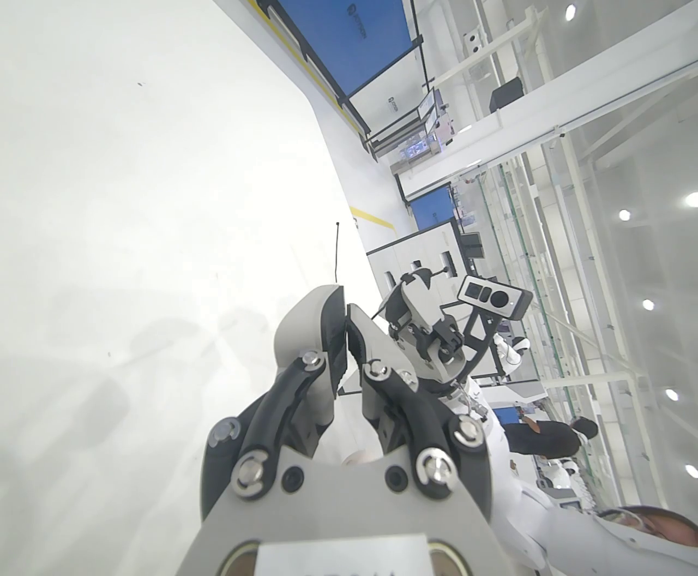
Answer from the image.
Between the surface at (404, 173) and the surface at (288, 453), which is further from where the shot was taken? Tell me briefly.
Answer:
The surface at (404, 173) is deeper.
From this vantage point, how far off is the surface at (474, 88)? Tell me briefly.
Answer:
319 cm, roughly.
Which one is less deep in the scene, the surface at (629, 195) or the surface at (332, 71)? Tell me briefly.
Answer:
The surface at (332, 71) is the nearer one.
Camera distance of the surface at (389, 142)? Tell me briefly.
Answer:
I'd say 270 cm.
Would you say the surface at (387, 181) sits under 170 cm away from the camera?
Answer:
Nope
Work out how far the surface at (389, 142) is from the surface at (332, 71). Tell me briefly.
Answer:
About 93 cm.
